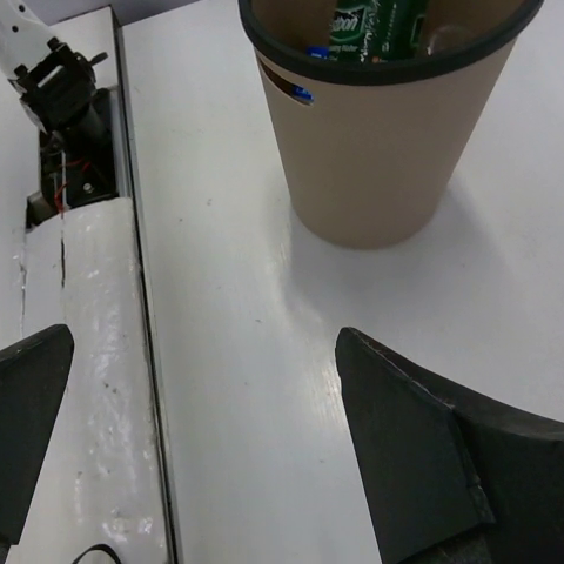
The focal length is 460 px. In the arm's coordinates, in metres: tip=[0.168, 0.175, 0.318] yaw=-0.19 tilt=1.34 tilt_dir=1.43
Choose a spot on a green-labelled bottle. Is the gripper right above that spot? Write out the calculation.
Green-labelled bottle: pixel (380, 24)
Where the gripper would land: (278, 447)
Error right in the picture: about 0.099 m
Error up in the picture: about 0.246 m
Picture right, in the arm's axes = (cos(yaw), sin(yaw)) = (cos(-0.19), sin(-0.19)) = (0.982, -0.189)
Picture up, in the arm's axes = (-sin(yaw), cos(yaw)) = (0.189, 0.982)
Move = error right * picture right + error up * picture up = 0.099 * (0.982, -0.189) + 0.246 * (0.189, 0.982) = (0.144, 0.223) m
Goal = tip + move = (0.168, 0.175) + (0.144, 0.223) = (0.312, 0.398) m
Length of the move = sqrt(0.144^2 + 0.223^2) = 0.265 m
Lined up (within 0.02 m)? 0.265 >= 0.02, so no
